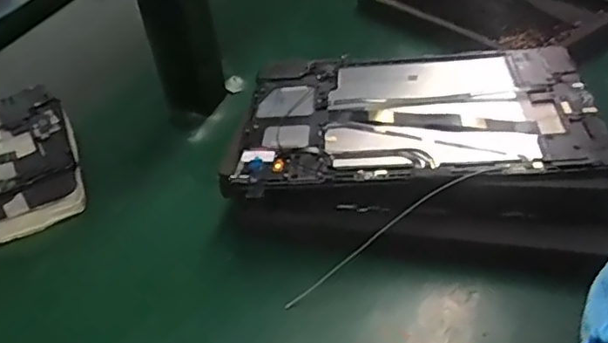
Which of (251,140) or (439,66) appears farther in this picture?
(439,66)

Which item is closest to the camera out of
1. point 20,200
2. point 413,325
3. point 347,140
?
point 413,325

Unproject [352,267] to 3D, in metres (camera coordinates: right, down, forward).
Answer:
(0.031, 0.061, 0.377)

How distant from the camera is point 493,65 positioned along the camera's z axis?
1.497 ft

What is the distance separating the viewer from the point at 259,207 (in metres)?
0.41

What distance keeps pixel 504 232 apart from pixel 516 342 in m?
0.07

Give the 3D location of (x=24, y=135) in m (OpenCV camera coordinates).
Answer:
(-0.238, -0.031, 0.508)

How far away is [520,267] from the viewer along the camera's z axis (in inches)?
14.32

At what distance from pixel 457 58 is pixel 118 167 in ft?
1.00

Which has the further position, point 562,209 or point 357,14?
point 357,14

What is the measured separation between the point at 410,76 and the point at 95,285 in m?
0.27

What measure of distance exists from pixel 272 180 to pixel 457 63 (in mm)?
187

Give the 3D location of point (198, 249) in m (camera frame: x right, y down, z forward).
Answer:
(-0.073, 0.053, 0.410)

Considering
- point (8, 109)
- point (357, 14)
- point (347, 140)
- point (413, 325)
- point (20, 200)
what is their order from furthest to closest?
1. point (357, 14)
2. point (8, 109)
3. point (20, 200)
4. point (347, 140)
5. point (413, 325)

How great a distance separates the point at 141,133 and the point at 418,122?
0.879 feet

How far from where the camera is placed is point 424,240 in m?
0.37

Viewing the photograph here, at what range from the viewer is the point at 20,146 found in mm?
500

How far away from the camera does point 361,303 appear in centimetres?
35.8

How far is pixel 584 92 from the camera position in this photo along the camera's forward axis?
40.8 cm

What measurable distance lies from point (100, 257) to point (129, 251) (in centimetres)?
2.3

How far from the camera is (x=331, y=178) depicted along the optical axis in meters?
0.37

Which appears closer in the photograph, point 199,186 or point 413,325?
point 413,325

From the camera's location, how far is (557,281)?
359 millimetres
